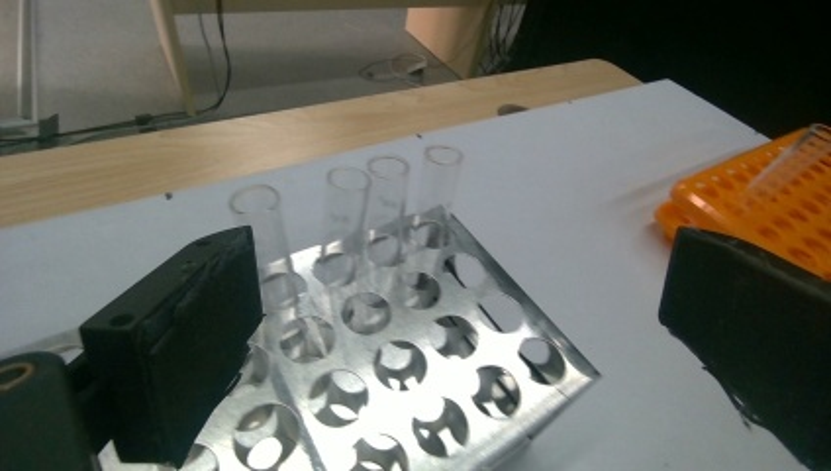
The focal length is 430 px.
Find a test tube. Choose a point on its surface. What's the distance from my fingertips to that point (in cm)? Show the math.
Where the fingertips would meet: pixel (451, 263), depth: about 11.4 cm
Test tube: pixel (389, 167), depth: about 15.7 cm
Forward = object depth - fingertip depth = 15.7 - 11.4 = 4.3 cm
Right of the fingertips: about -1.9 cm
Down from the fingertips: about -3.2 cm
Total distance = sqrt(forward^2 + right^2 + down^2) = sqrt(4.3^2 + (-1.9)^2 + (-3.2)^2) = 5.7 cm
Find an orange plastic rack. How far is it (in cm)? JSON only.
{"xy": [782, 222], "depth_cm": 29.0}
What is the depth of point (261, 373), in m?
0.136
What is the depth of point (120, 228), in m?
0.254
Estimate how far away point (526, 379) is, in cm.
15.0
